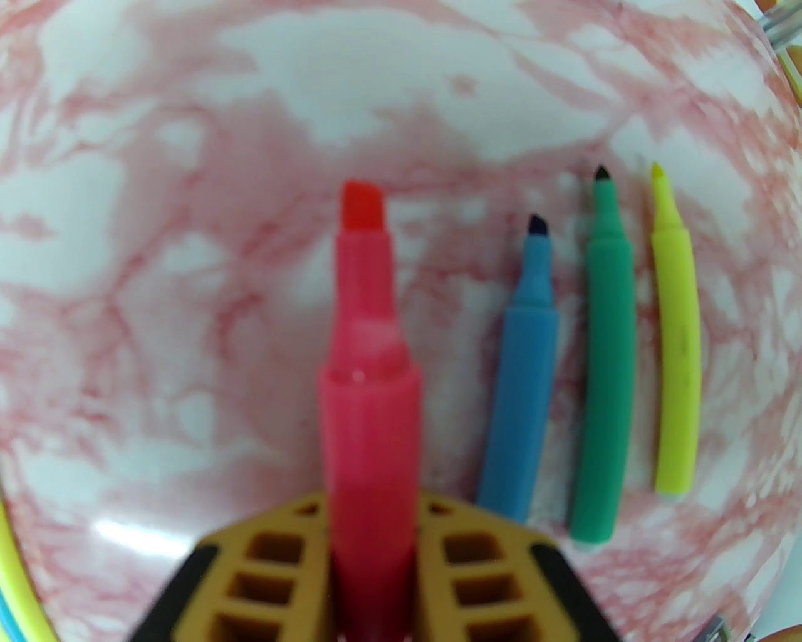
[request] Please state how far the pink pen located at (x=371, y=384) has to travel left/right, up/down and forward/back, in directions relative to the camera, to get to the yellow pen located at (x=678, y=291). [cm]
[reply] 9.9 to the right, then 1.4 up, then 5.4 forward
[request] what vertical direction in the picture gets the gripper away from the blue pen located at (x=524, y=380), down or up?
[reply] down
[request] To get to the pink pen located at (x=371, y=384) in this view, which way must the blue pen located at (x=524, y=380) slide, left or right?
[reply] left
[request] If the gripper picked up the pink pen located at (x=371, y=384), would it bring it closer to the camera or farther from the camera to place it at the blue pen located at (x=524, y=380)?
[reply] farther
